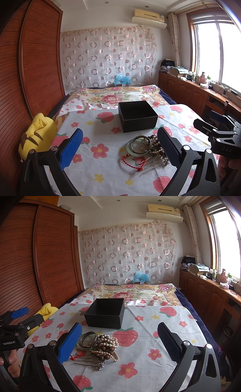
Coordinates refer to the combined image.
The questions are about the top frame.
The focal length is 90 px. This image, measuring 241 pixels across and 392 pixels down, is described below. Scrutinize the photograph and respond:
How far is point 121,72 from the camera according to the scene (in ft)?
7.008

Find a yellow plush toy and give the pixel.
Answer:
[38, 136]

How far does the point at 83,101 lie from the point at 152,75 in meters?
1.818

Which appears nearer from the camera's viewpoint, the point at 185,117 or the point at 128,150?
the point at 128,150

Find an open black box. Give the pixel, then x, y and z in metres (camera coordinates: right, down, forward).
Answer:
(137, 115), at (0.078, 0.058, 0.408)

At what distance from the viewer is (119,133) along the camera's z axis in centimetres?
31.5

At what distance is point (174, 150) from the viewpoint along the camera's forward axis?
6.5 centimetres

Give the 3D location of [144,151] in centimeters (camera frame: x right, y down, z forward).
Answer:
(6.9, 14.0, 23.3)

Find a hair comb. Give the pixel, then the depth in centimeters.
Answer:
(152, 162), 20.5 centimeters

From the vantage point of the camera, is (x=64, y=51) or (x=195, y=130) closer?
(x=195, y=130)

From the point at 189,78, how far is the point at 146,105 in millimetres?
1745

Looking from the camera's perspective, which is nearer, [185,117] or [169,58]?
[185,117]

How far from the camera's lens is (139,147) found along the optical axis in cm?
25.5

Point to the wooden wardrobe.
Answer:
(30, 68)

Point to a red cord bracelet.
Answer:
[133,162]

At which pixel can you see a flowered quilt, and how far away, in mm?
[116,95], 1328 mm

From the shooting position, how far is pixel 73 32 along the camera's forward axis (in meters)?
1.485

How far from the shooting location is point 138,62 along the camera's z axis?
2.031m

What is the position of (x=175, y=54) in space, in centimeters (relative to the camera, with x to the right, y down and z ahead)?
(132.1, -116.2, 173.1)

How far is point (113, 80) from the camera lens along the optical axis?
2.178 m

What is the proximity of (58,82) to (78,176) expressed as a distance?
1.240 metres

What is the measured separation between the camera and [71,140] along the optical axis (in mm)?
81

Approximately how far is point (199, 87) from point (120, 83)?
163.2 centimetres
